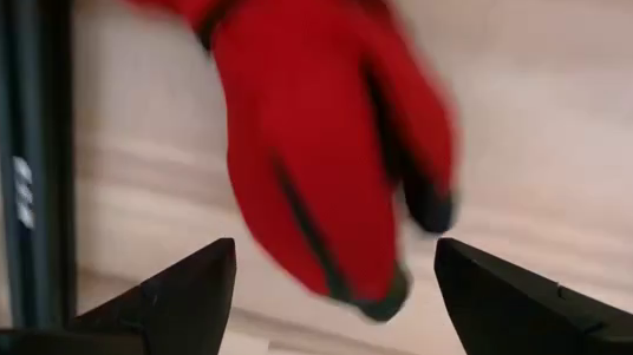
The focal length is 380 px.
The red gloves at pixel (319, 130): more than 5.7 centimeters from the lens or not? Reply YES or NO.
YES.
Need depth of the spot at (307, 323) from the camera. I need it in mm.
186 millimeters.
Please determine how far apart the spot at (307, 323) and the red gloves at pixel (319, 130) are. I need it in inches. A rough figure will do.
5 inches.
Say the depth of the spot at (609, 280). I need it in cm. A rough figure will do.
18 centimeters.
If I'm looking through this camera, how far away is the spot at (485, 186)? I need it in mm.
164 millimeters.
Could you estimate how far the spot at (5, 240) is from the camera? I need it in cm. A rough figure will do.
16 centimeters.
